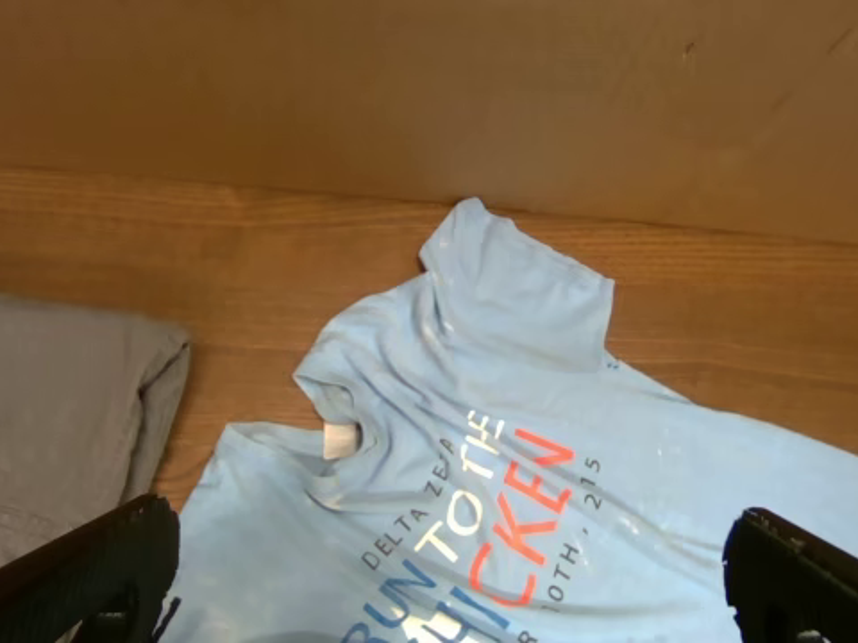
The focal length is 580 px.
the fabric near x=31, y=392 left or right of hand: Left
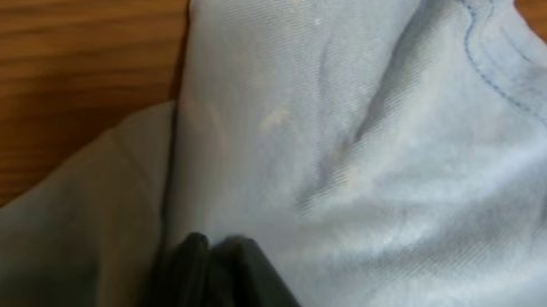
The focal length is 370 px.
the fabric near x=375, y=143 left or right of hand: Right
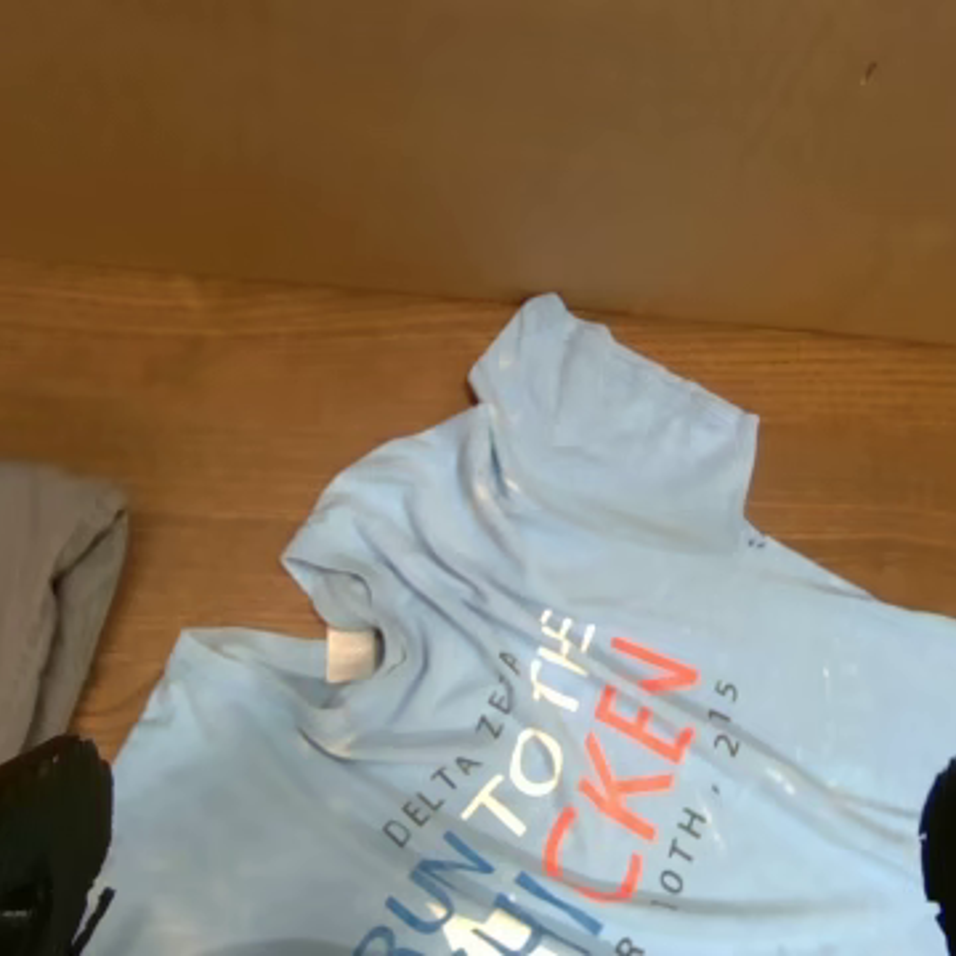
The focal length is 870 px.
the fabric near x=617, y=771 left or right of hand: Right
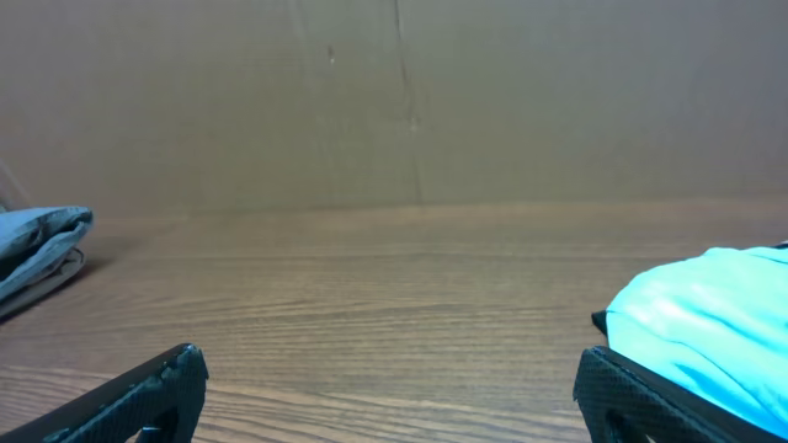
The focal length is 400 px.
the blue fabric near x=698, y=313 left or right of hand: Right
